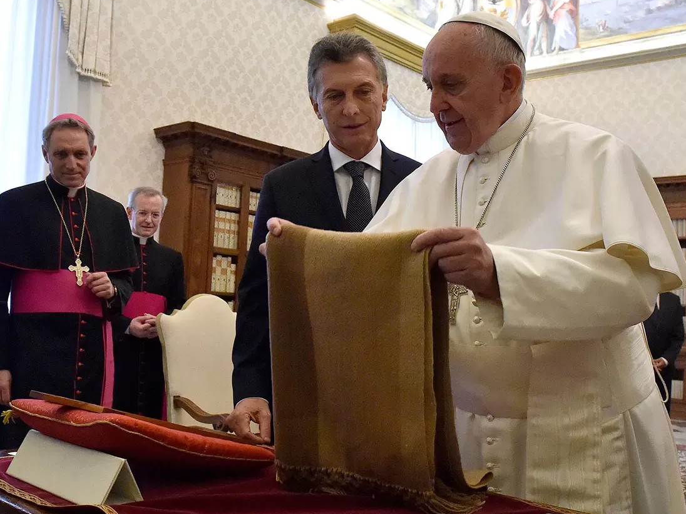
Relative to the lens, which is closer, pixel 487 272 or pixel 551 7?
pixel 487 272

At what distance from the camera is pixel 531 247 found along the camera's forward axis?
1.51m

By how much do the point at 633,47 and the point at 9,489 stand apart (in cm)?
1262

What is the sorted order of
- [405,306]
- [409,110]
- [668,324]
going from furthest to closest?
[409,110] → [668,324] → [405,306]

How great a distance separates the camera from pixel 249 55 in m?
8.84

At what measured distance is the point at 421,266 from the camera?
1.10 m

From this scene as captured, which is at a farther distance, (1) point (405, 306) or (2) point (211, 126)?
(2) point (211, 126)

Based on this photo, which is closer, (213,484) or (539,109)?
(213,484)

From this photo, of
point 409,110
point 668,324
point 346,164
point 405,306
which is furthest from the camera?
point 409,110

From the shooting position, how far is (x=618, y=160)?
1475 millimetres

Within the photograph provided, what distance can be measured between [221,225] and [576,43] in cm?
768

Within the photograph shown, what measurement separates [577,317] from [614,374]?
28 cm

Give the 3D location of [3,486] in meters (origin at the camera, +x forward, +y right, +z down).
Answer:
(1.23, -0.56, 0.38)

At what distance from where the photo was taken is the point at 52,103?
22.5 feet

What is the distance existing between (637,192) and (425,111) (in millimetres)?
10231

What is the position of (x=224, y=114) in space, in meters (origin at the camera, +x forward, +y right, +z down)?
(8.50, -1.34, -1.61)

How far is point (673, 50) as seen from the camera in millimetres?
11745

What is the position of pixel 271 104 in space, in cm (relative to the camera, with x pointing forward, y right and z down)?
(908, -86, -185)

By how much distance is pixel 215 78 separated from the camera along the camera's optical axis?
332 inches

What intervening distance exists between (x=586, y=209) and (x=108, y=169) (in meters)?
6.56

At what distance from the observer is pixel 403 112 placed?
11080mm

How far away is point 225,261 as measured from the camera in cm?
800

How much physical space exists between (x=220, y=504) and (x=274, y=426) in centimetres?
17
